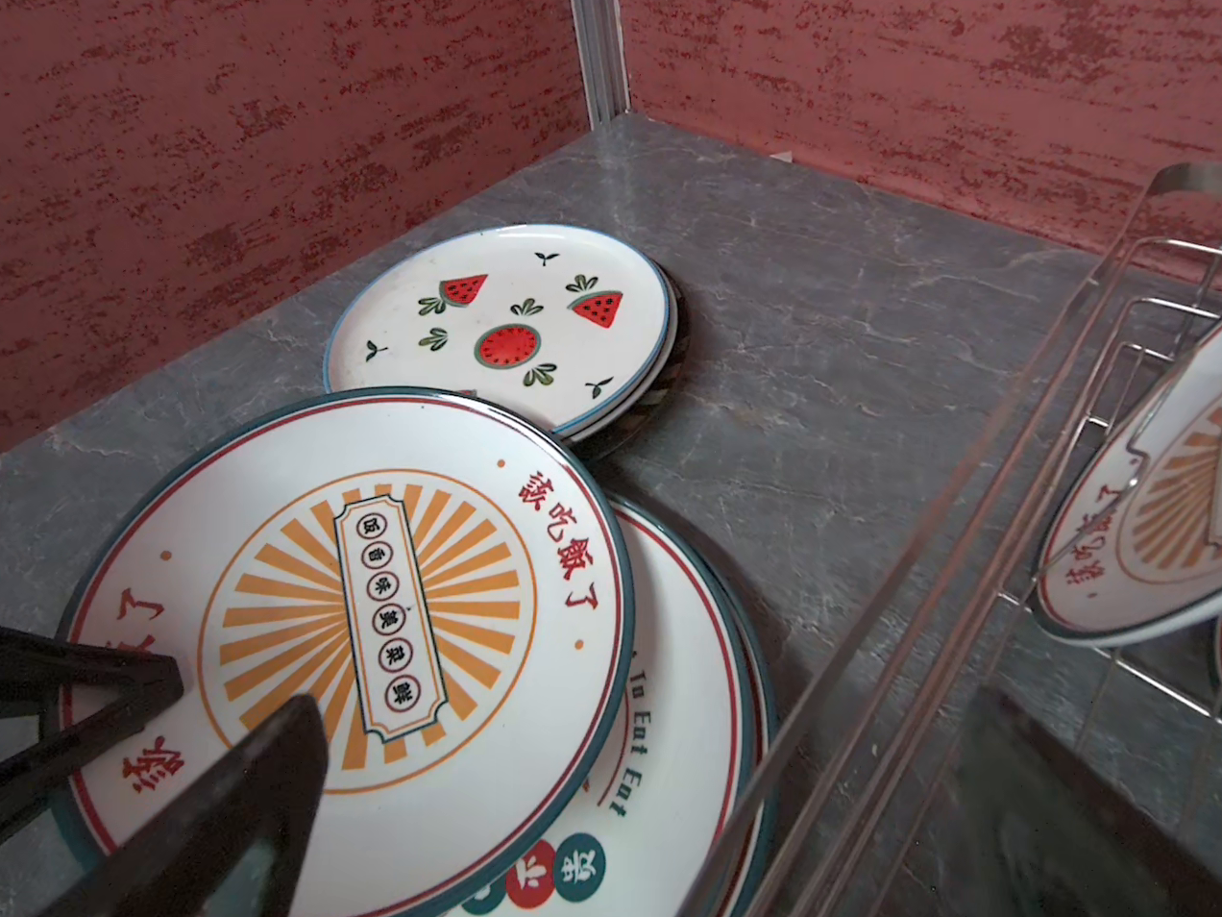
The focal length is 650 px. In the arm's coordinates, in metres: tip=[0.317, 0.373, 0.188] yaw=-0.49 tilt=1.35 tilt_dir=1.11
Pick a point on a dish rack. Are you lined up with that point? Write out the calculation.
Dish rack: at (864, 752)
Spot straight below the gripper: below the picture
Gap right in the picture: about 0.066 m
Gap up in the picture: about 0.061 m
Picture right, in the arm's axes = (cos(yaw), sin(yaw)) = (cos(-0.49), sin(-0.49)) = (0.882, -0.471)
Picture up, in the arm's axes = (-sin(yaw), cos(yaw)) = (0.471, 0.882)
Move = gap right * picture right + gap up * picture up = 0.066 * (0.882, -0.471) + 0.061 * (0.471, 0.882) = (0.087, 0.023) m
New position = tip + move = (0.317, 0.373) + (0.087, 0.023) = (0.404, 0.396) m
Distance to move = sqrt(0.087^2 + 0.023^2) = 0.090 m
Lined up (within 0.02 m)? 0.090 >= 0.02, so no
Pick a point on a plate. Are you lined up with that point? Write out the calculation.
Plate: at (460, 659)
Spot straight below the gripper: below the picture
Gap right in the picture: about -0.084 m
Gap up in the picture: about 0.087 m
Picture right, in the arm's axes = (cos(yaw), sin(yaw)) = (cos(-0.49), sin(-0.49)) = (0.882, -0.471)
Picture up, in the arm's axes = (-sin(yaw), cos(yaw)) = (0.471, 0.882)
Move = gap right * picture right + gap up * picture up = -0.084 * (0.882, -0.471) + 0.087 * (0.471, 0.882) = (-0.033, 0.116) m
New position = tip + move = (0.317, 0.373) + (-0.033, 0.116) = (0.284, 0.489) m
Distance to move = sqrt((-0.033)^2 + 0.116^2) = 0.121 m
Lined up (within 0.02 m)? 0.121 >= 0.02, so no
